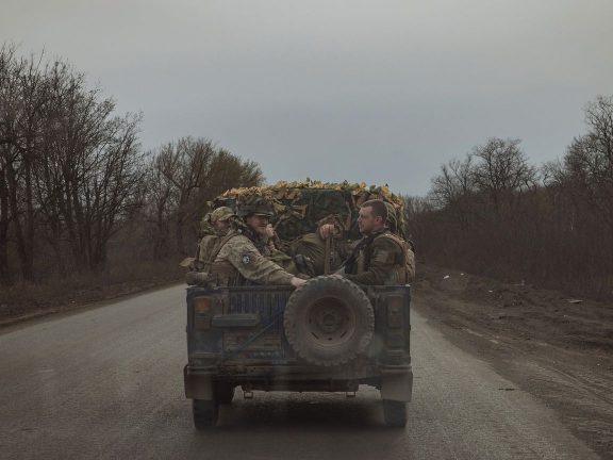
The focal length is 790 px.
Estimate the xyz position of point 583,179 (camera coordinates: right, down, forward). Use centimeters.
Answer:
(2110, -385, 6013)

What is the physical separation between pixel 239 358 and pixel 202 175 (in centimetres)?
6052

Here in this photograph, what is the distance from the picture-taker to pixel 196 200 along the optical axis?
2542 inches

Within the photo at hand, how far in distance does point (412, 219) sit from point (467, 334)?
57091 millimetres

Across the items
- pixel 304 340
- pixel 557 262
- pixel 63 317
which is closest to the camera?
pixel 304 340

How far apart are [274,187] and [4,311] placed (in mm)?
13617

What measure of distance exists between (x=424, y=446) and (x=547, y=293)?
1907cm

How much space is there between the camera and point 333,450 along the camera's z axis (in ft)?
20.0

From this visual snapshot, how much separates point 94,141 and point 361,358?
3355 cm

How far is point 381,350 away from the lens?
6.61 metres

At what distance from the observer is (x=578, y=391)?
911 centimetres

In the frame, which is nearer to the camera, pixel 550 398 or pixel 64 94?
pixel 550 398

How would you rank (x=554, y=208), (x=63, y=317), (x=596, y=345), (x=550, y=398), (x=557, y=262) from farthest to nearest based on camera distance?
(x=554, y=208) > (x=557, y=262) > (x=63, y=317) > (x=596, y=345) > (x=550, y=398)

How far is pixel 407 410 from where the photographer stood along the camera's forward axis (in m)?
7.51

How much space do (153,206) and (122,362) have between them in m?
55.0

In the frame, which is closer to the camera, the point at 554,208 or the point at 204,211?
the point at 554,208

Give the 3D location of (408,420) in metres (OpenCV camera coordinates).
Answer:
(0.94, 1.77, 7.34)

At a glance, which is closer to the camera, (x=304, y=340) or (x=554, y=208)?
(x=304, y=340)

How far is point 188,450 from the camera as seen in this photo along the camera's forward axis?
610 cm

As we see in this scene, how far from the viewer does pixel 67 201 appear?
125 ft

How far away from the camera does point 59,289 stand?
27.2m

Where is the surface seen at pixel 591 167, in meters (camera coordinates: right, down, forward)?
(23.09, -5.05, 64.06)

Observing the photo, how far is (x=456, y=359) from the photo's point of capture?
11680 millimetres
